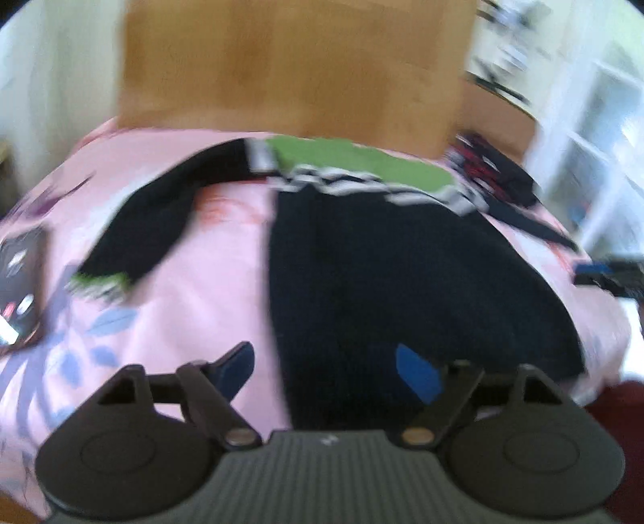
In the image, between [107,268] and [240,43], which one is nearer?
[107,268]

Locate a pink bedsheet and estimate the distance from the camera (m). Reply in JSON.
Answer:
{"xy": [209, 282], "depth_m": 0.223}

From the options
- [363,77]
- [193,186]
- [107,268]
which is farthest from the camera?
[363,77]

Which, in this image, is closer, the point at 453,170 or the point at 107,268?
the point at 107,268

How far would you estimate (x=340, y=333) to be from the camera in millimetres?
214

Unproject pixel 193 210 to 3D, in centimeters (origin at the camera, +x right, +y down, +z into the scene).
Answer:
(-14.4, -7.1, 28.5)

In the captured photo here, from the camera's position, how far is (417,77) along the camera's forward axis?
0.529 m

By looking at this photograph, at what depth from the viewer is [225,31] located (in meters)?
0.394

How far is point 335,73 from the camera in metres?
0.500

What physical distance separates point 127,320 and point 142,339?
2.2cm

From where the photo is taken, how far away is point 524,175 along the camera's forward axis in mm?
567

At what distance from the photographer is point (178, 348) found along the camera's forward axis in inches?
6.94

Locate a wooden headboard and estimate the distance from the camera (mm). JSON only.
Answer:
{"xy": [290, 65], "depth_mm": 473}

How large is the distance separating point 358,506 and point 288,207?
0.302 meters

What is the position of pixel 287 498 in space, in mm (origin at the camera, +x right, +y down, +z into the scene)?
(-8, 39, 42)

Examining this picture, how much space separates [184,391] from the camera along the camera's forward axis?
0.076 metres

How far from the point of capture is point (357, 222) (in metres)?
0.310

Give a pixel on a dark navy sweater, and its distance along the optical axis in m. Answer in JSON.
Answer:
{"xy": [403, 274], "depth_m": 0.269}

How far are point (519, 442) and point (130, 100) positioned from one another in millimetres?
686

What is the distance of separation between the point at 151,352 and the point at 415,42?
2.288ft
